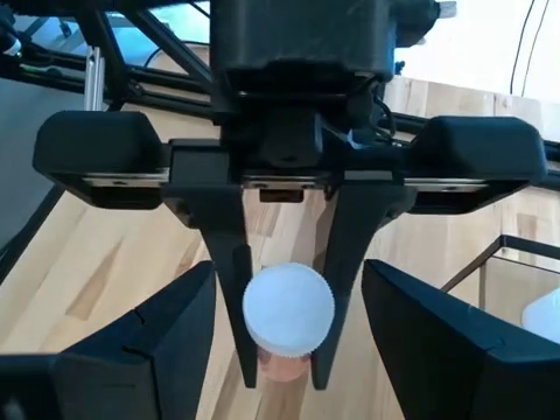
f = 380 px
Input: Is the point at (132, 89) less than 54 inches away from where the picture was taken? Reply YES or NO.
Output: YES
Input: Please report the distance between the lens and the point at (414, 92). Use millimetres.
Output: Somewhere near 646 millimetres.
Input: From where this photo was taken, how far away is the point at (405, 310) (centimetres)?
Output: Looks like 8.3 centimetres.
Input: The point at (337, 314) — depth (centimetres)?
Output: Roughly 14.5 centimetres.
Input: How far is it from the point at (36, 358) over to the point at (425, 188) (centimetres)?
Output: I'd say 13.9 centimetres.
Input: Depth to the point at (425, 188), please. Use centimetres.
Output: The point at (425, 188) sits about 14.7 centimetres away.
